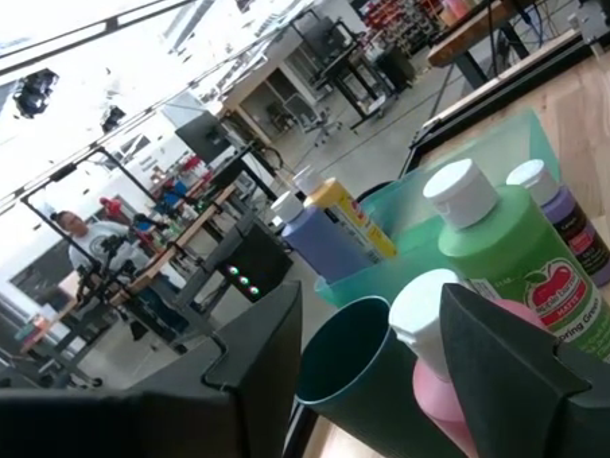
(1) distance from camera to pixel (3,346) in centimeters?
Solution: 362
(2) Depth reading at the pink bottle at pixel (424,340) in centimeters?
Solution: 12
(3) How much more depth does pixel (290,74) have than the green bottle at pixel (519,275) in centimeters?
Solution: 475
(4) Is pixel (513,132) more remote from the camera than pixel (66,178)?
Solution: No.
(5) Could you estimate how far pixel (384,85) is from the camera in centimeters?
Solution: 470
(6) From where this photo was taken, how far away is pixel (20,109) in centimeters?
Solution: 358
